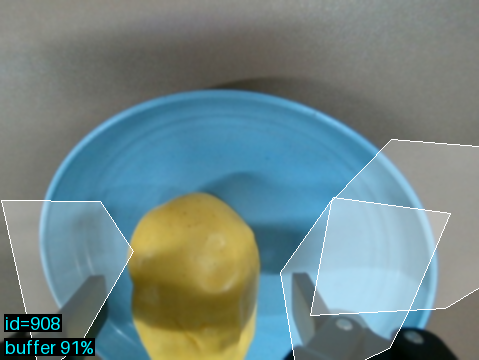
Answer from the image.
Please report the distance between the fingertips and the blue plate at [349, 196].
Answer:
Around 0.086 m.
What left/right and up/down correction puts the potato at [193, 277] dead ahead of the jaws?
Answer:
Left by 0.000 m, up by 0.019 m.
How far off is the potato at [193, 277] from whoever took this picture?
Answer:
Around 0.127 m.
